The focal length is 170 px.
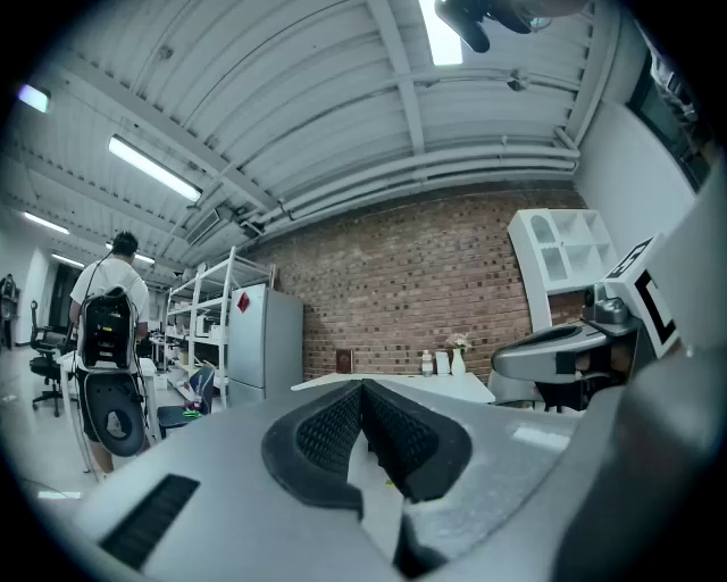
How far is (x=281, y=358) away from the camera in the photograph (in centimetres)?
141.2

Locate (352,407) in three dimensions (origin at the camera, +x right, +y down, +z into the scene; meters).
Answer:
(-0.006, 0.069, 0.092)

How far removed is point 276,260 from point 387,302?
5.534 feet

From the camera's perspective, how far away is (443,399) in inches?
2.95

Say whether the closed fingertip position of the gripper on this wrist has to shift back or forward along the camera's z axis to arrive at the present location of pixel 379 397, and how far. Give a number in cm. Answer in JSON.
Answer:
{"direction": "back", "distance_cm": 2.2}

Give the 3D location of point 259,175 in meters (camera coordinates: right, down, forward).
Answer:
(-1.268, -1.453, 1.702)

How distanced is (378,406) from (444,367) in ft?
4.490

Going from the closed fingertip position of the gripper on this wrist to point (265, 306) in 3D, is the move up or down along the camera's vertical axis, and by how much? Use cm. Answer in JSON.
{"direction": "down", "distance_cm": 5.9}

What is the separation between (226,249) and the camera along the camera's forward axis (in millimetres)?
2616

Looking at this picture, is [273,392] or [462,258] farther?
[462,258]

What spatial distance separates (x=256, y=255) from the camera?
249.1 cm

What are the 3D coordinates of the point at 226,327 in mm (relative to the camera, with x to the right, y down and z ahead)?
(-1368, 354, 1461)

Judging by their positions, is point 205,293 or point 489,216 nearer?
point 489,216

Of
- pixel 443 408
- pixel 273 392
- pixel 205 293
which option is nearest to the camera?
pixel 443 408

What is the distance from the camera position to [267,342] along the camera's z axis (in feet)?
4.265

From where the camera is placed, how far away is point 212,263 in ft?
9.626

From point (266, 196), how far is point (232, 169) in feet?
1.880

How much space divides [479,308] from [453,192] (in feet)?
4.048

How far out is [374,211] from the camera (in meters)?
1.848

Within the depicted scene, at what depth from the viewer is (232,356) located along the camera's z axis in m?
1.334

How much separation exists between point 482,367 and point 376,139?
234.8cm

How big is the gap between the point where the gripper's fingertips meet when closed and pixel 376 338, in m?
1.480

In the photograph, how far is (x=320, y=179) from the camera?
1.887 meters

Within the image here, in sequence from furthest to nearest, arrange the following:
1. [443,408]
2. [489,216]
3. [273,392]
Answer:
[489,216] → [273,392] → [443,408]

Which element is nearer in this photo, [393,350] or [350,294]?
[393,350]

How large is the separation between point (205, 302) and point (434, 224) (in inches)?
107.23

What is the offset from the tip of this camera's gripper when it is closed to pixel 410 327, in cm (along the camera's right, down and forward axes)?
(41.3, 25.2, 134.3)
